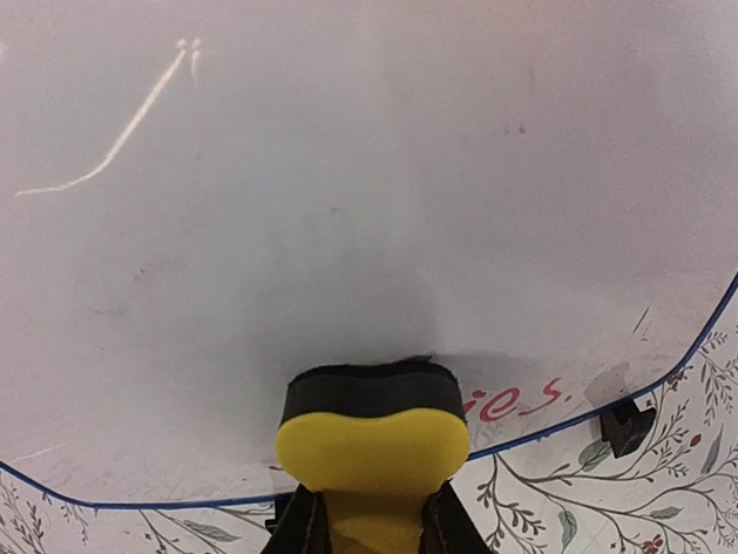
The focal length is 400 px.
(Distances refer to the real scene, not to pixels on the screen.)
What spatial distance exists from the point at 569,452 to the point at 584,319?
0.110 metres

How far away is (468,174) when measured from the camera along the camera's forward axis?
60mm

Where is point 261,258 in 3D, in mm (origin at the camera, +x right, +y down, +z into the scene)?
(-17, -3, 63)

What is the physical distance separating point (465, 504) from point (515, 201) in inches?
5.99

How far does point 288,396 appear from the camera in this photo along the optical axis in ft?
0.264

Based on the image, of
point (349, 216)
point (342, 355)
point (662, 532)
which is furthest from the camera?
point (662, 532)

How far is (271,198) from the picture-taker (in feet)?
0.186

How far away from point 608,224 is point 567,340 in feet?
0.122

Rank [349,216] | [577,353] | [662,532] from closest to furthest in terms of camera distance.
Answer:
[349,216]
[577,353]
[662,532]

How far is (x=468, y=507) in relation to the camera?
0.160 meters

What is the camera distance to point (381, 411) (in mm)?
72

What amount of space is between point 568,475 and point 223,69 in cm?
20.6

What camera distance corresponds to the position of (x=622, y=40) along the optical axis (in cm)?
4.6

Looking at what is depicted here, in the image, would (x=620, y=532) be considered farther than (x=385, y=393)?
Yes

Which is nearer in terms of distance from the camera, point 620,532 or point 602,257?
point 602,257

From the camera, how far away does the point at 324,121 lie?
0.051 metres

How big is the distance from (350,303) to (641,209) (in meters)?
0.065

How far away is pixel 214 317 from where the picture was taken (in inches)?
2.74

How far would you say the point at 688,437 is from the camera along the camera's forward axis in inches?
6.47

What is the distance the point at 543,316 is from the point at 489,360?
0.057 feet

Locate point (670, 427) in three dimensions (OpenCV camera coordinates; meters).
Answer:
(0.165, 0.082, 0.165)

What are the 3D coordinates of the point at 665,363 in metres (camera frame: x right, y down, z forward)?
(0.121, 0.035, 0.130)

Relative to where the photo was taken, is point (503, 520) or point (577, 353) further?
point (503, 520)
